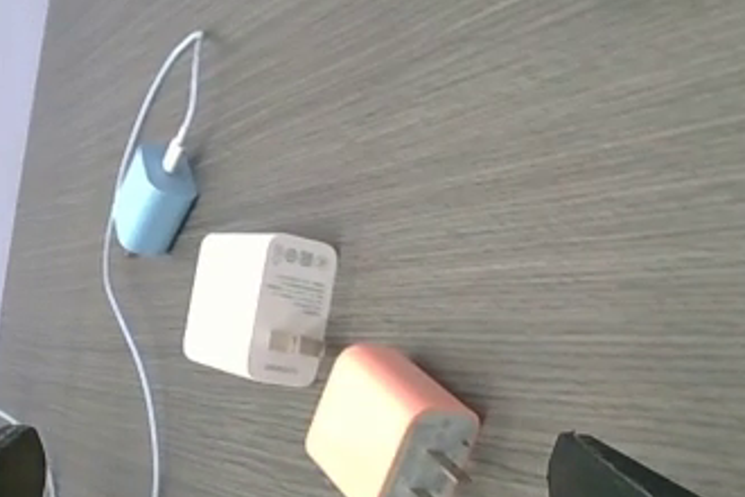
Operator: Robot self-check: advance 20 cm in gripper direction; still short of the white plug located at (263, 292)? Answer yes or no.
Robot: No
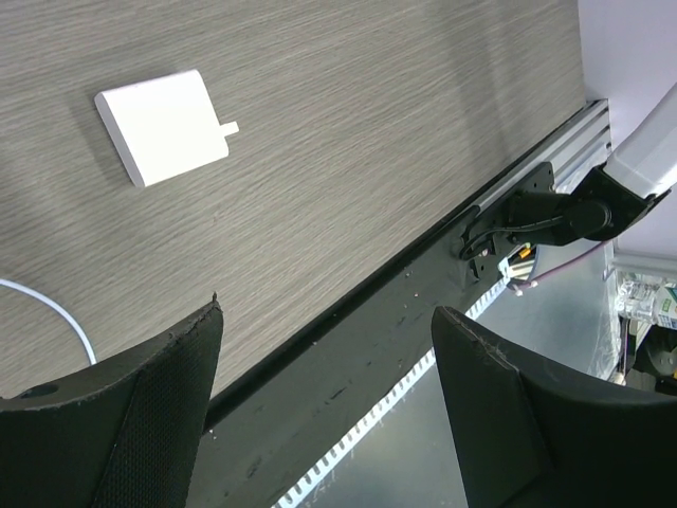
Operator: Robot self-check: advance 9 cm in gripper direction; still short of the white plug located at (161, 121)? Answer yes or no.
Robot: Yes
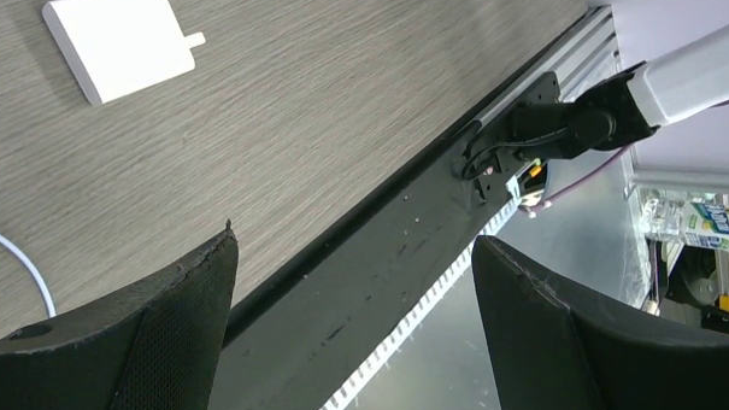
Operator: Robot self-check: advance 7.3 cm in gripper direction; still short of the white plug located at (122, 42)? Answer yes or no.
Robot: Yes
